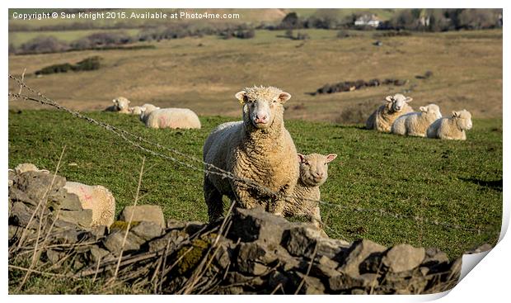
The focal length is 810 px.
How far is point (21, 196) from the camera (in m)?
9.336
